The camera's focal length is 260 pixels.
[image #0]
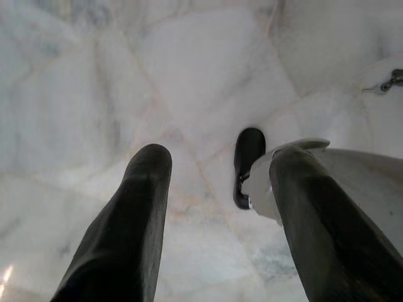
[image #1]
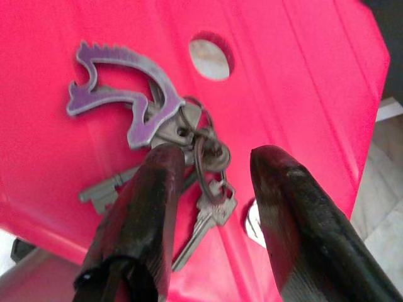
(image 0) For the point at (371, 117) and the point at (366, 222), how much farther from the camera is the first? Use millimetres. Around 540 mm deeper.
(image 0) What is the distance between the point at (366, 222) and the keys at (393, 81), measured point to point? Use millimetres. Looks like 687 mm.
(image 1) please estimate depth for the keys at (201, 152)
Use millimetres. 125 mm from the camera.
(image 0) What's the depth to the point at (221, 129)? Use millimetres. The depth is 631 mm.
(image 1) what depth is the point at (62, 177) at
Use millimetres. That's 108 mm.
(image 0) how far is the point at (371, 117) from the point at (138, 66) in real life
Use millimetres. Around 574 mm, point to point.
